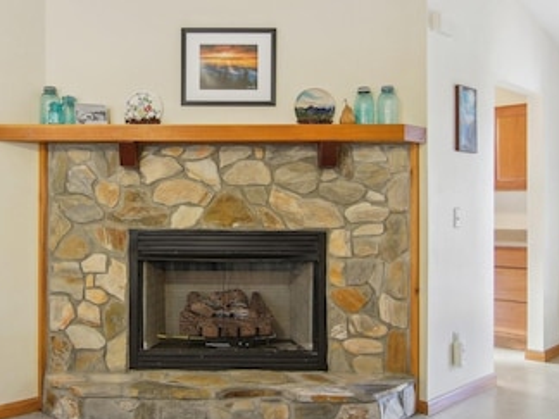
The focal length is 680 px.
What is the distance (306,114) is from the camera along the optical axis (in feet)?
11.3

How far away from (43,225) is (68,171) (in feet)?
1.03

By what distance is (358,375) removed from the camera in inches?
140

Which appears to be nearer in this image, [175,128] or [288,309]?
[175,128]

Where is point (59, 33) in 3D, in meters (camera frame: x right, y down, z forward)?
(-1.17, -0.93, 3.46)

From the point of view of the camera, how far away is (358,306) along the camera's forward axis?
3.61 m

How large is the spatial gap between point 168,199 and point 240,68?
2.58ft

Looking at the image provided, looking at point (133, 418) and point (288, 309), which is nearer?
point (133, 418)

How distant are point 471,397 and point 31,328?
248cm

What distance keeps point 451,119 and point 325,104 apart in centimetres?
81

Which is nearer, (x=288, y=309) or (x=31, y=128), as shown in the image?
(x=31, y=128)

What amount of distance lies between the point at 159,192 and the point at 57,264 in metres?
0.66

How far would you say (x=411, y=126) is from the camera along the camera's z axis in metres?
3.44

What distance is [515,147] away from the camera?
5383mm

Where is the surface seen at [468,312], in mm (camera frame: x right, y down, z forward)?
(1074, 587, 4054)

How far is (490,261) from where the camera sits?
14.2 feet

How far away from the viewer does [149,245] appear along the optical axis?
11.5ft

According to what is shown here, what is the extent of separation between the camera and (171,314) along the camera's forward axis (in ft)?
12.4

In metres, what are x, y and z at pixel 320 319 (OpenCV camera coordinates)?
(0.20, 0.57, 3.60)

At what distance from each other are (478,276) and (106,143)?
2.31 m

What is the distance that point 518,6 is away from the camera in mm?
4689
